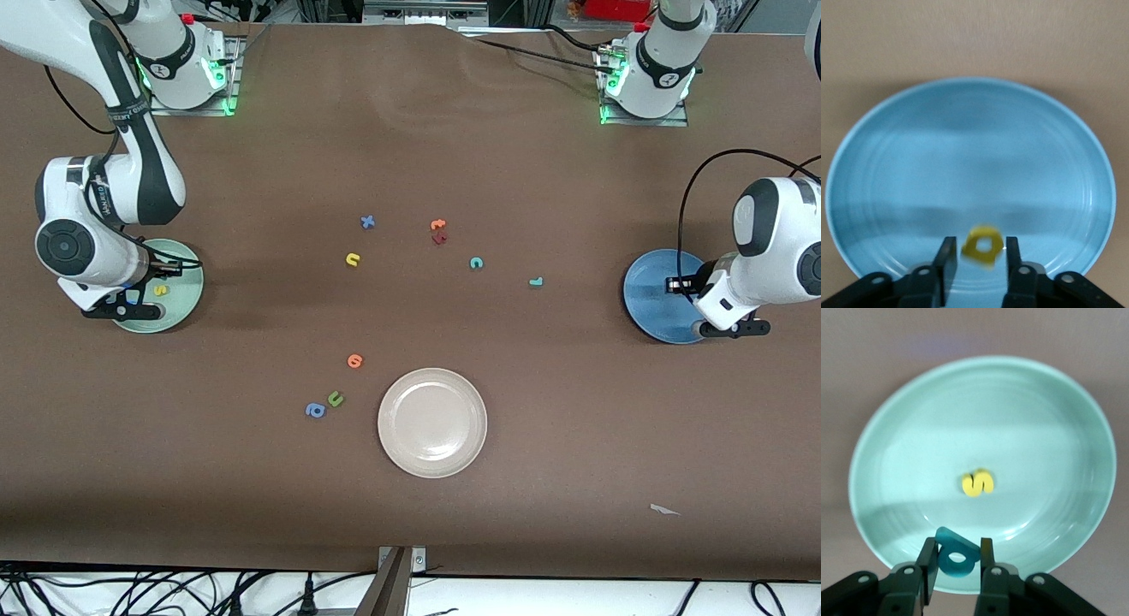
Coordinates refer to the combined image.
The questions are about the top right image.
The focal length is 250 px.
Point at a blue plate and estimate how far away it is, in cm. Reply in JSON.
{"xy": [969, 161], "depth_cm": 17.9}
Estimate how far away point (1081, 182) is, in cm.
18.2
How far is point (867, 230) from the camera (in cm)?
18.5
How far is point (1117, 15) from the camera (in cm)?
15.1
